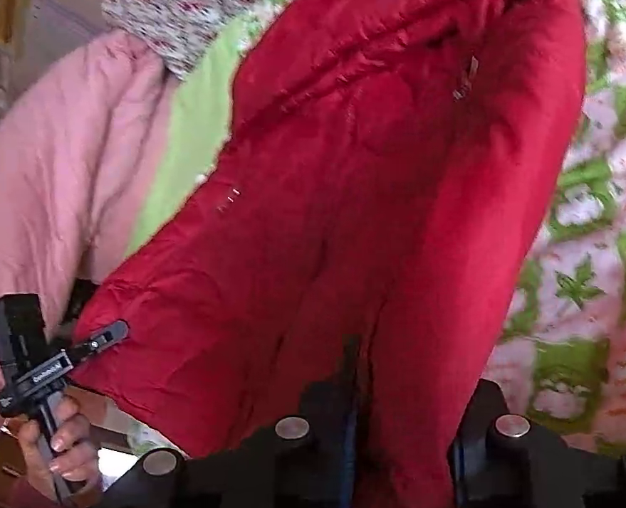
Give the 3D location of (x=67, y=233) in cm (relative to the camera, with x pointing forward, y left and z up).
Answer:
(81.8, 52.3, 3.4)

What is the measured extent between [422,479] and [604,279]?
0.136 meters

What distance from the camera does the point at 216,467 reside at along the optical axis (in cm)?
7.8

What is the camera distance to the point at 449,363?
0.091m

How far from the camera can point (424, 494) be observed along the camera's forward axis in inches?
3.03

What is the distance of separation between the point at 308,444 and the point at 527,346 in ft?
0.468

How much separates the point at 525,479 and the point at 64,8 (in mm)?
1628

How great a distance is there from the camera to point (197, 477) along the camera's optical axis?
7.6 centimetres

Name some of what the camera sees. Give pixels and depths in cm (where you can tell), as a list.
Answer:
- jacket (387, 139)
- pink quilt (33, 184): 79.4 cm

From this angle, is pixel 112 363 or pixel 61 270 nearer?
pixel 112 363

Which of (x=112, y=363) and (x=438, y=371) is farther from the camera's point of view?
(x=112, y=363)

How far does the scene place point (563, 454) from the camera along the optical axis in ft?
0.214

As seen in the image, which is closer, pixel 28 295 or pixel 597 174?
pixel 597 174

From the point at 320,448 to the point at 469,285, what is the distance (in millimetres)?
53

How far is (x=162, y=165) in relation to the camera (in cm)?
96.5

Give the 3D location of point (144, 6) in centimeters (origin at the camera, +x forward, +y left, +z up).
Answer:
(76.2, 37.5, 49.8)

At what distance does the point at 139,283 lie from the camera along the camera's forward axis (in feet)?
1.379

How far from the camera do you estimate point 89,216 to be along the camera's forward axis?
0.847 metres
